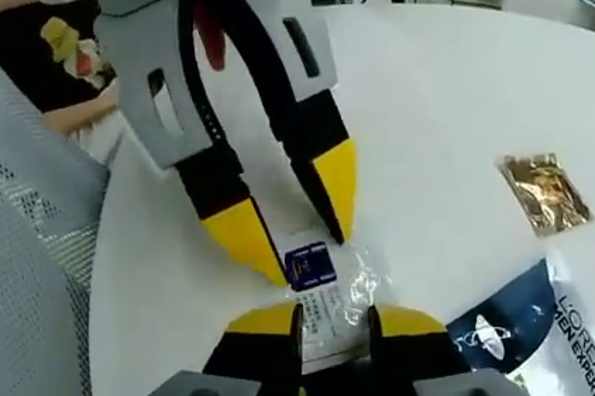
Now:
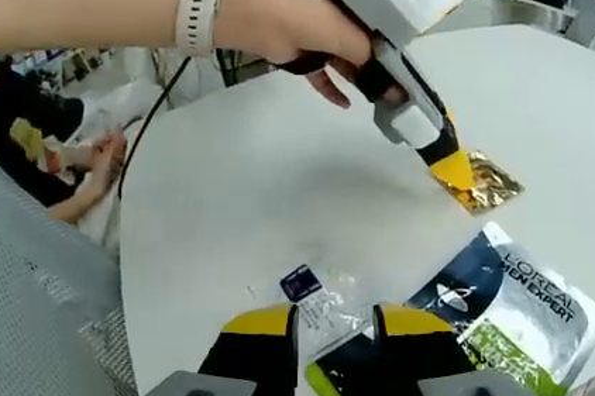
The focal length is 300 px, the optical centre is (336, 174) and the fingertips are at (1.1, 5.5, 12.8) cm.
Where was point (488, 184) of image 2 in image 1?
[559, 200]
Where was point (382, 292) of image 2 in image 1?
[409, 302]
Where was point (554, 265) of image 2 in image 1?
out of view
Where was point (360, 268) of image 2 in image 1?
[391, 266]
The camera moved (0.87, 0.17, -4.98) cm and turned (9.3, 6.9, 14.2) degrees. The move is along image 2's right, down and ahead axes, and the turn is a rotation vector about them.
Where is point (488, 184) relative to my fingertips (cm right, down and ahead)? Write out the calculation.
Same point in image 1: (559, 200)
Lens distortion: too large to triangulate
Estimated depth: about 22.9 cm
Right of the camera: about 12.8 cm
Down from the camera: about 0.9 cm
Offset = (right, down, depth) - fingertips = (12.8, 0.9, 22.9) - (1.1, 5.5, 12.8) = (11.7, -4.6, 10.1) cm
Is that point where the fingertips would close? no
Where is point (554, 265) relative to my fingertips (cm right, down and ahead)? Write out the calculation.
Same point in image 1: out of view, so can't triangulate
Estimated depth: about 16.0 cm
Right of the camera: about 15.1 cm
Down from the camera: about 6.3 cm
Offset = (right, down, depth) - fingertips = (15.1, 6.3, 16.0) - (1.1, 5.5, 12.8) = (14.0, 0.8, 3.2) cm
Is that point where the fingertips would close? no
